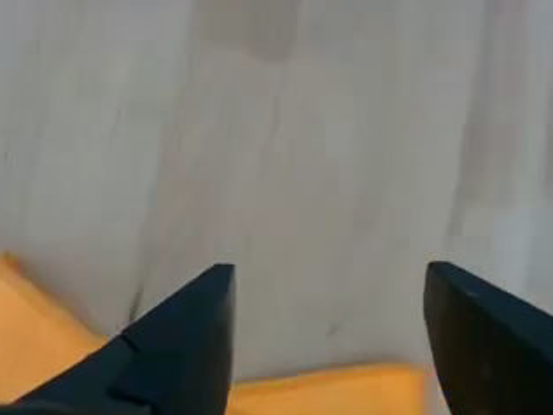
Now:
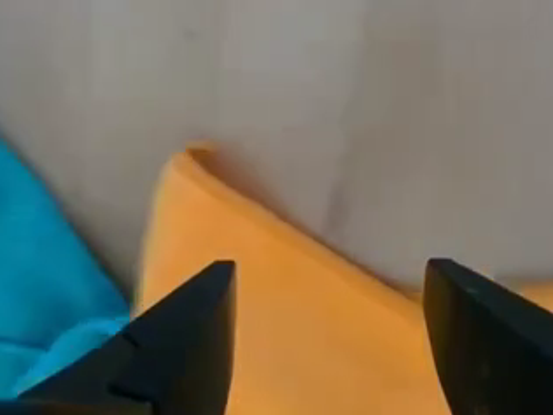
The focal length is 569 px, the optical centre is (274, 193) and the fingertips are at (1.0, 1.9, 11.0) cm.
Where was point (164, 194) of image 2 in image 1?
out of view
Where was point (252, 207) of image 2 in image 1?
[57, 307]
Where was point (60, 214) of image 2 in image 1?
out of view
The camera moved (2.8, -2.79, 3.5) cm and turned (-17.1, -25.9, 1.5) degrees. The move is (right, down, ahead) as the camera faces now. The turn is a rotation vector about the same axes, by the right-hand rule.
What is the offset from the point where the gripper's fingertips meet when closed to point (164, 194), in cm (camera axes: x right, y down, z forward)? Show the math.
In image 1: out of view, so can't triangulate
Depth by eye ≈ 19.1 cm
Right of the camera = (x - centre x) × depth / focal length = (164 - 274) × 19.1 / 569 = -3.7 cm
Down from the camera = (y - centre y) × depth / focal length = (194 - 193) × 19.1 / 569 = 0.0 cm
From the fingertips = (right, down, depth) - fingertips = (-3.7, 0.0, 19.1) - (1.0, 1.9, 11.0) = (-4.7, -1.9, 8.1) cm
If I closed now, would that point be between the fingertips? no
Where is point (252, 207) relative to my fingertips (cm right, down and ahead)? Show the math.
In image 1: (57, 307)
Lens distortion: small
Without the rotation = (57, 307) rotated by (17.1, 25.9, -1.5) degrees = (327, 133)
Shift in x = 327 - 252 = 75 px
Pixels from centre = 327 - 274 = 53 px
Depth = (focal length × move right - pixels from centre × move ahead) / shift = (569 × 2.8 - 53 × 3.5) / 75 = (1593.2 - 185.5) / 75 = 1407.7 / 75 = 18.8 cm
Right of the camera = (x - centre x) × depth / focal length = (252 - 274) × 18.8 / 569 = -0.7 cm
Down from the camera = (y - centre y) × depth / focal length = (207 - 193) × 18.8 / 569 = 0.5 cm
From the fingertips = (right, down, depth) - fingertips = (-0.7, 0.5, 18.8) - (1.0, 1.9, 11.0) = (-1.7, -1.4, 7.8) cm
If I closed now, would that point be between the fingertips? no
